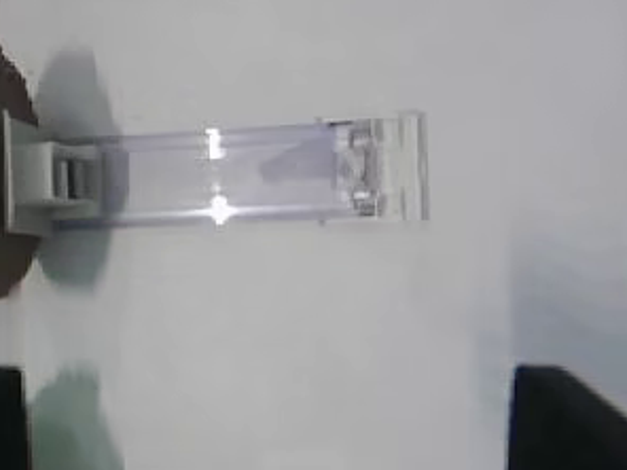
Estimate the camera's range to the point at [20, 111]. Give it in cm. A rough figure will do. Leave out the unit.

35

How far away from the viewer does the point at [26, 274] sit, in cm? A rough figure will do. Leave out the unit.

36

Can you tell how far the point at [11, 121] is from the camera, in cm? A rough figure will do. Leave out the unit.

34

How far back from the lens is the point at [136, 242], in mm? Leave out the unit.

376

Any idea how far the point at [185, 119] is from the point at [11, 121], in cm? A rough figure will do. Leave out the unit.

6

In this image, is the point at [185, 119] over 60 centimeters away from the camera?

No

